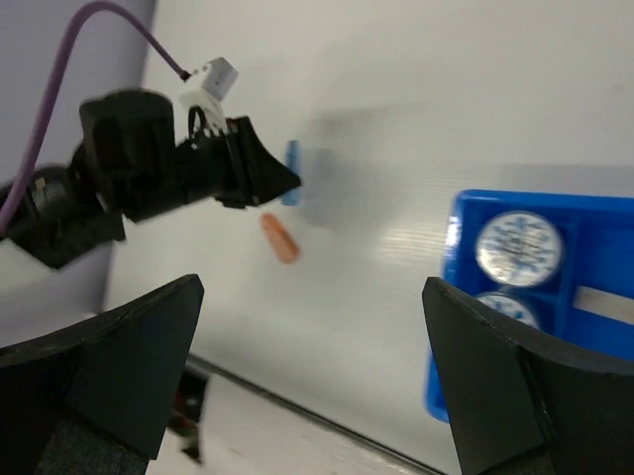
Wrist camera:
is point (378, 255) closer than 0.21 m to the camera nope
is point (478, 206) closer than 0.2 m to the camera nope
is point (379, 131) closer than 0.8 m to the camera yep
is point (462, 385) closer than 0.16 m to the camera yep
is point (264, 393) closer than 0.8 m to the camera yep
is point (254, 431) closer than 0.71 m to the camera yep
